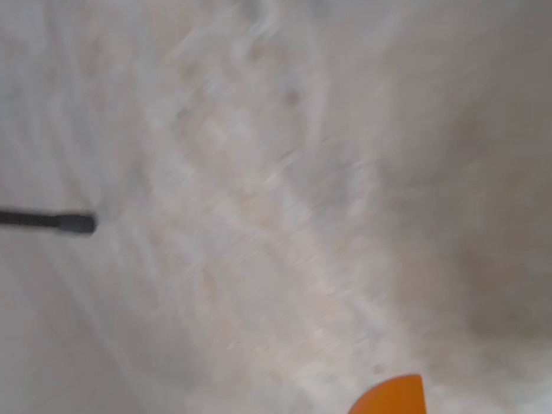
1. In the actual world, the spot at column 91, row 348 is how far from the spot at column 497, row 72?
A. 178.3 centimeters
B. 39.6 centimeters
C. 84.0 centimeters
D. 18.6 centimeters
C
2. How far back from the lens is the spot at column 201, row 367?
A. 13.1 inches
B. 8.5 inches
A
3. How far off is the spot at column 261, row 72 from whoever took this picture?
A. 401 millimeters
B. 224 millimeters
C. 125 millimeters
C
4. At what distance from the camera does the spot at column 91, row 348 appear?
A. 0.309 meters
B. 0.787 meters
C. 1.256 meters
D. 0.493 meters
B
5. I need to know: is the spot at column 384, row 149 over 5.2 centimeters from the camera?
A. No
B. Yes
B
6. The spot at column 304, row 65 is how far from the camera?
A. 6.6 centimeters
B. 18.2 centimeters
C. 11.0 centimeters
C
